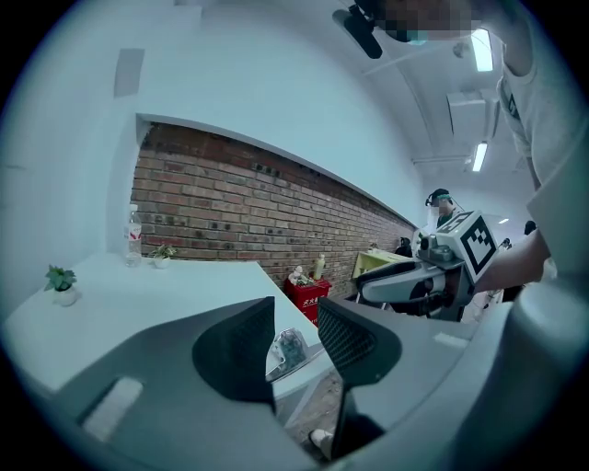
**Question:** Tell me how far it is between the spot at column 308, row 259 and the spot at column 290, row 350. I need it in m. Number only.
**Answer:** 0.986

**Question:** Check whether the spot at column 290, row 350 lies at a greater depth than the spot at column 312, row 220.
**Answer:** no

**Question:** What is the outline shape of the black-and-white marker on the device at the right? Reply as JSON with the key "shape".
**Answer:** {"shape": "square"}

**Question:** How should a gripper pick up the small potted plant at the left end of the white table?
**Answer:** Grip it gently by the pot rather than the leaves, and keep it upright.

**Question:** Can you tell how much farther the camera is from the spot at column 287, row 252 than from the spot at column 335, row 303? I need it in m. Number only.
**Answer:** 0.952

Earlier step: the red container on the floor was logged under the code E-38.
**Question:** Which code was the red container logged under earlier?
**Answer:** The red container was logged under the code E-38.

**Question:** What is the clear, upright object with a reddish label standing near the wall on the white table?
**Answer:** It is a plastic bottle.

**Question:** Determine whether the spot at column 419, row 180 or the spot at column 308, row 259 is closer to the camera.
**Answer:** spot at column 308, row 259

